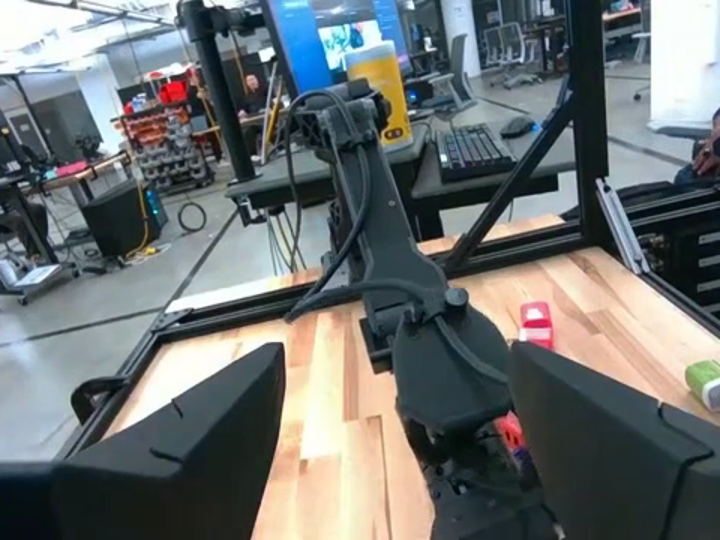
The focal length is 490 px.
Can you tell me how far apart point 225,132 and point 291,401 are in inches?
29.35

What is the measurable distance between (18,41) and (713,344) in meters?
5.754

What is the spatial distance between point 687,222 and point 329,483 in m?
0.663

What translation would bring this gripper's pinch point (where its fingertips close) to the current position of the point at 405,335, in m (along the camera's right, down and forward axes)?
(0.015, 0.015, 0.152)

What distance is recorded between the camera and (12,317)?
401.1cm

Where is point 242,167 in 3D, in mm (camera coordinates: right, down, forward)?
(-279, -243, 1150)

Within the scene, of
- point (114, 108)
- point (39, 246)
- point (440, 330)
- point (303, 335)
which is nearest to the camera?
point (440, 330)

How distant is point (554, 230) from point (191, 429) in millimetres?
817

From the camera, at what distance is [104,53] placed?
486.5cm

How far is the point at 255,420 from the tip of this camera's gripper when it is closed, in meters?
0.038

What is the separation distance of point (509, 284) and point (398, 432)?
32.0 centimetres

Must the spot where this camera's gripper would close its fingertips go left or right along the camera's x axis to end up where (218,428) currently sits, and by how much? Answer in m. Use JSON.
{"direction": "left", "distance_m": 0.029}

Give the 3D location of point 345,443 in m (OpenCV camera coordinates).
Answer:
(-0.015, 0.180, 0.501)

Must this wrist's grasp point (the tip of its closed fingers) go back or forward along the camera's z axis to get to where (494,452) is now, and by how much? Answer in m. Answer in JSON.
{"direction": "forward", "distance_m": 0.167}

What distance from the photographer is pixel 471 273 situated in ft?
2.542

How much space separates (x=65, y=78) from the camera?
15.660 feet

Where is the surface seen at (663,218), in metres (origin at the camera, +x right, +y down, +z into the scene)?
(0.466, -0.079, 0.746)

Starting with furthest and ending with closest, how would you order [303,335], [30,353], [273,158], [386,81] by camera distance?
[30,353] > [273,158] > [386,81] > [303,335]

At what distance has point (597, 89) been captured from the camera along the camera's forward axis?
66.8 centimetres

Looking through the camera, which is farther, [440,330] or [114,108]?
[114,108]

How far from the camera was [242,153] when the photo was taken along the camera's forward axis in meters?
1.141

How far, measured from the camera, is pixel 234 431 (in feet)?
0.240

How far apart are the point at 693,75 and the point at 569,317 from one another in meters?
3.934

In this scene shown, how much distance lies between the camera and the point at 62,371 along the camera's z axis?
2.890 meters

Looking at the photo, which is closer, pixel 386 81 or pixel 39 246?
pixel 386 81

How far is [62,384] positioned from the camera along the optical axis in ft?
8.964

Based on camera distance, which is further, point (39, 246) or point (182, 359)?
point (39, 246)
